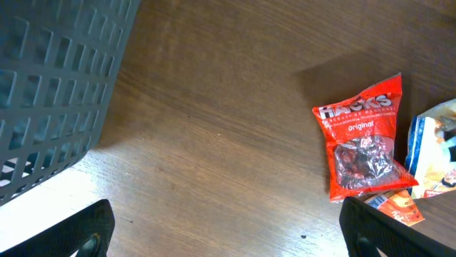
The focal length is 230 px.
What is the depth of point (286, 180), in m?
0.35
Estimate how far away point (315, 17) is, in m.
0.33
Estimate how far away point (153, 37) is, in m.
0.34
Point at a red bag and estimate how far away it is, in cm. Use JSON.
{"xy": [357, 121], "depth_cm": 29.9}
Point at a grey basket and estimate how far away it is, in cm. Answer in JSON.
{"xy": [64, 36], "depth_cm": 19.6}
